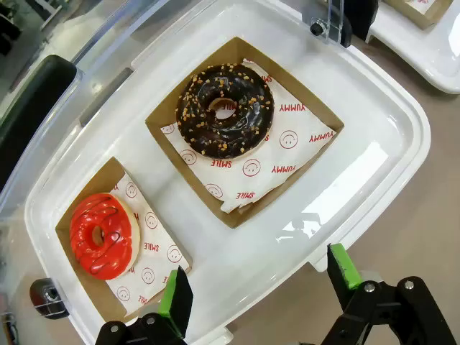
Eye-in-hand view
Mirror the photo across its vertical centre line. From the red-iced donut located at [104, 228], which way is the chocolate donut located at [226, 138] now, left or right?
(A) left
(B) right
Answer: A
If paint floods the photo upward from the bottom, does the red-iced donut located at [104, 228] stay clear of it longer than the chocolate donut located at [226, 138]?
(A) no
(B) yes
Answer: A
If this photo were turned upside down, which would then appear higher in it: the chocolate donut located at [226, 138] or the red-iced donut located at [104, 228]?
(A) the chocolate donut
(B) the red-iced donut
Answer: B
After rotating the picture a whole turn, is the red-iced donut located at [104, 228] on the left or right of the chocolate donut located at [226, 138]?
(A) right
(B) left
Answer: B
